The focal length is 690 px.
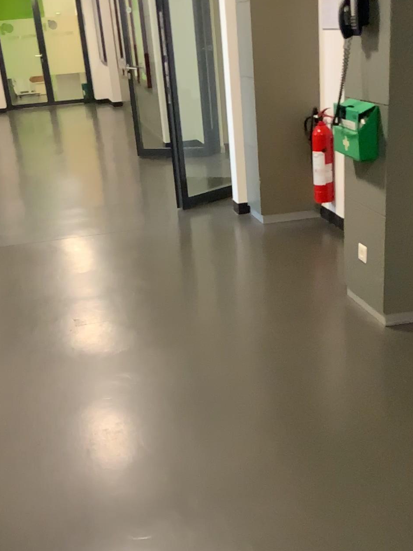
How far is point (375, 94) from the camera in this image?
3260 millimetres

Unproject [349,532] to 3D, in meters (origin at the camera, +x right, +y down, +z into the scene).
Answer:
(0.44, 0.79, 2.09)

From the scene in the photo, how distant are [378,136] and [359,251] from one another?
679 mm

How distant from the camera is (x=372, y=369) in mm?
3066

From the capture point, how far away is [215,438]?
2.67 m

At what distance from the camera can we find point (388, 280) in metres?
3.38

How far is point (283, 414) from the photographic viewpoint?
9.11 feet

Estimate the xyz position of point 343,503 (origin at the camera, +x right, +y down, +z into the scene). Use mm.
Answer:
(446, 745, 2223)

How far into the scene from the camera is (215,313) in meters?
3.82

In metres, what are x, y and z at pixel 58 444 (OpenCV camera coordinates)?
(-0.58, 0.66, 2.72)

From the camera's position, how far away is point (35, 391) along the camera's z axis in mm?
3142

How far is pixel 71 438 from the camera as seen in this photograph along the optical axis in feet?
9.04

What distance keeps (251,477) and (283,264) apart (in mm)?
2219

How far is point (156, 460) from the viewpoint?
256 cm

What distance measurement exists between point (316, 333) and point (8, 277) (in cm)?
224
